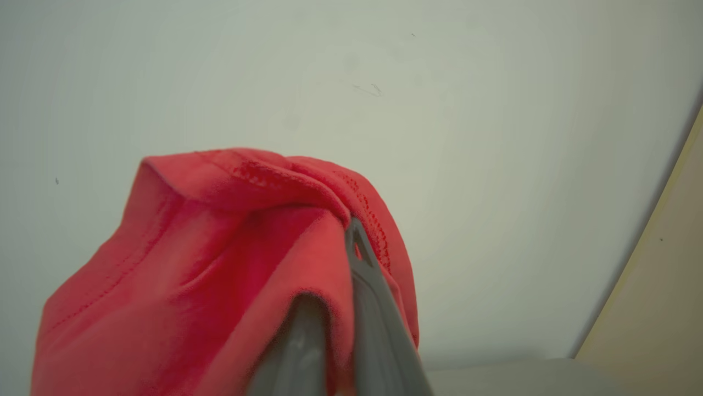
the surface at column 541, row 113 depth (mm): 468
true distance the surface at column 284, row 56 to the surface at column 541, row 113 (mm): 454
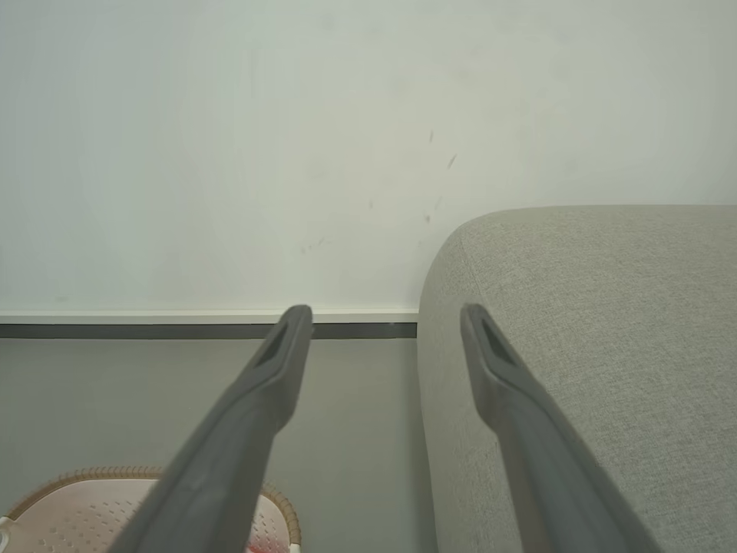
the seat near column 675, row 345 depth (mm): 217
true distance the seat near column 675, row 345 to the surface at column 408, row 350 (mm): 501
